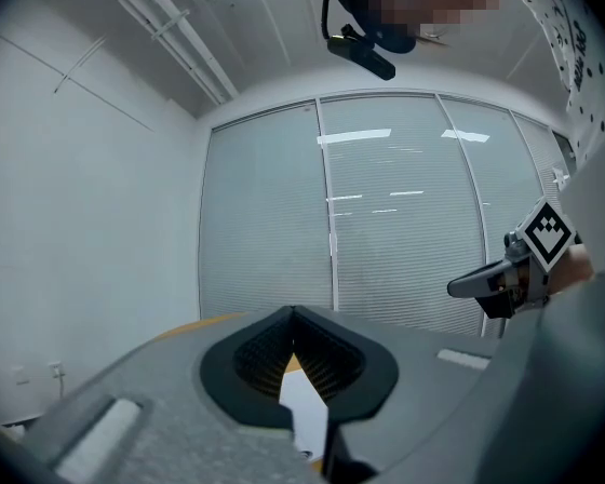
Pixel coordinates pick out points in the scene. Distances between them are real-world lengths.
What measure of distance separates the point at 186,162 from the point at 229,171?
0.57 metres

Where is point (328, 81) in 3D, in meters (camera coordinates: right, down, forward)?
(0.272, -1.489, 1.111)

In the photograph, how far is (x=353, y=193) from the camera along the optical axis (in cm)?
102.2

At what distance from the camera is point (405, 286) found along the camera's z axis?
0.92 meters

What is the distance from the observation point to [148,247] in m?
0.93

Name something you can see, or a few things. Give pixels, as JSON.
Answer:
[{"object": "white page", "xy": [305, 408]}]

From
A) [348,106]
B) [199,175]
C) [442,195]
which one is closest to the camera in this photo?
[442,195]

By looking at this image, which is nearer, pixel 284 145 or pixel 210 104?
pixel 284 145

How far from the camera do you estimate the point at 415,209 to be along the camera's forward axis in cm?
93.6

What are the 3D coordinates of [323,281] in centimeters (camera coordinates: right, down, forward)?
(13.3, 25.0, 102.0)

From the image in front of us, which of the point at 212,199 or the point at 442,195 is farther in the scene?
the point at 212,199

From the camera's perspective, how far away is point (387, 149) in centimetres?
99.3

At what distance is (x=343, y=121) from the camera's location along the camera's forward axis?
107.1 centimetres

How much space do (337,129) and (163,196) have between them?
5.010 feet

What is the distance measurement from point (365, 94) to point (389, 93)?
0.723 ft

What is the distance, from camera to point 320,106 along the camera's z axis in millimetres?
1116

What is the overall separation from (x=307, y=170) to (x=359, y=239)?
1.970 ft

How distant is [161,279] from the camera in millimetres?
1005
